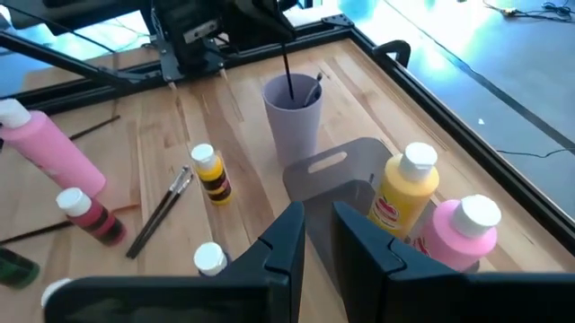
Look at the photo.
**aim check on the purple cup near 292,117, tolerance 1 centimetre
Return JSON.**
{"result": false}

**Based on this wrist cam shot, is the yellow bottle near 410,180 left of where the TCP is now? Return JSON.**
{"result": false}

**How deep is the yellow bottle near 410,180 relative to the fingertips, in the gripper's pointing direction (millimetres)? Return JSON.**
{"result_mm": 136}

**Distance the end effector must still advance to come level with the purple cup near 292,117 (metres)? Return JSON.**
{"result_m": 0.250}

